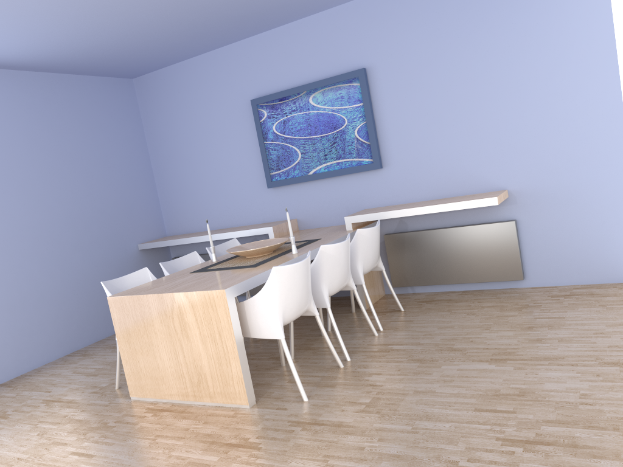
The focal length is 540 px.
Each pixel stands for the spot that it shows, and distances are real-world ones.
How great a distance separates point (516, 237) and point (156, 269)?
3922 millimetres

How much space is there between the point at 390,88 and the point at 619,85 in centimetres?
177

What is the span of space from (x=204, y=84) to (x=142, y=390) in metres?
3.40

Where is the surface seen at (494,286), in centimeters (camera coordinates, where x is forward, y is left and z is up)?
(466, -158, -45)

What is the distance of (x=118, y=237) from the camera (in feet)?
19.0

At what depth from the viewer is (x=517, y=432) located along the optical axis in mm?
2369

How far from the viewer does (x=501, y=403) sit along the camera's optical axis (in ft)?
8.69

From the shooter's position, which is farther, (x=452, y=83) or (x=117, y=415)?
(x=452, y=83)

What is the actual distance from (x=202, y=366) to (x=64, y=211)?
9.37ft

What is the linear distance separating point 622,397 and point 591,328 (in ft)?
3.13

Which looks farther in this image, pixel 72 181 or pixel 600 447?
pixel 72 181

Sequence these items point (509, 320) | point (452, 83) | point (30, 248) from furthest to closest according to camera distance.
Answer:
1. point (30, 248)
2. point (452, 83)
3. point (509, 320)

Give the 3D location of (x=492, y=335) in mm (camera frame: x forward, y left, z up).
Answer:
(3582, -1202, -677)

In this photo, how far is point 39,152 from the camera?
16.8 ft

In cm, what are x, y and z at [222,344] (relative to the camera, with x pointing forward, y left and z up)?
(314, 52, -65)

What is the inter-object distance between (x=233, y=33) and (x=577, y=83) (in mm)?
3030

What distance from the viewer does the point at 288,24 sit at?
5.13m

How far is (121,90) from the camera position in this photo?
605 cm

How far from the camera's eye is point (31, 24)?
3.92 m

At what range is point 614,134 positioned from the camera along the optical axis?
4.02m

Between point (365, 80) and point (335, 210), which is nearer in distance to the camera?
point (365, 80)

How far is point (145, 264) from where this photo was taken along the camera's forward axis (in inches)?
240

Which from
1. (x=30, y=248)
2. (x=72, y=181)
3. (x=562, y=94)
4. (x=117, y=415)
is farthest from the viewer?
(x=72, y=181)
